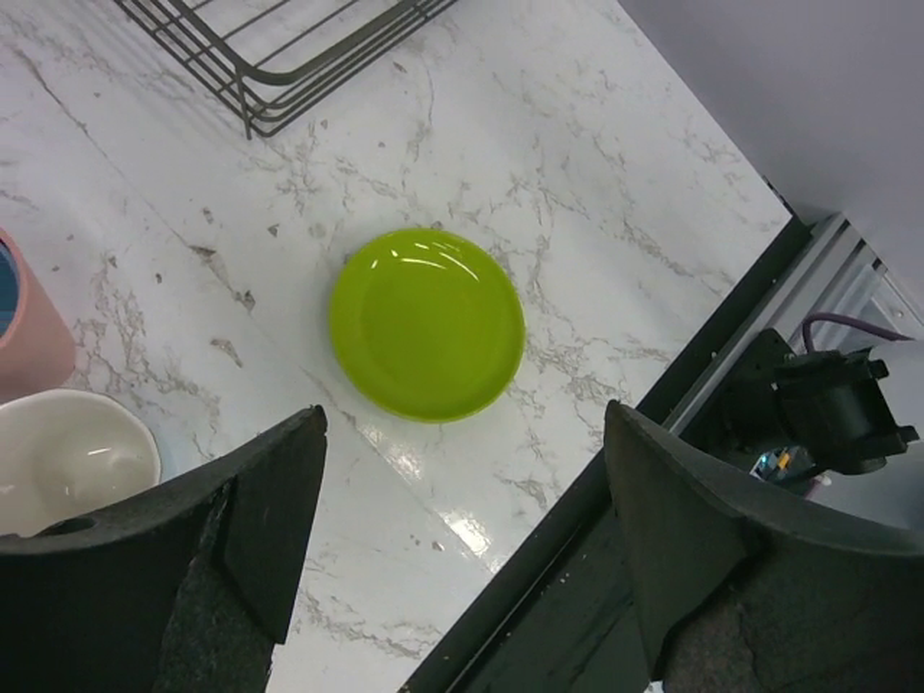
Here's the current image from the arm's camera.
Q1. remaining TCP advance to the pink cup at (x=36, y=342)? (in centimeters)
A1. 9.5

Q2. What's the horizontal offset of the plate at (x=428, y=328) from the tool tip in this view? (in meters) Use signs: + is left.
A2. 0.030

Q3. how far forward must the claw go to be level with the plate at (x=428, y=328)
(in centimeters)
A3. 21.0

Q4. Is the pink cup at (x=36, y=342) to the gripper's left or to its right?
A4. left

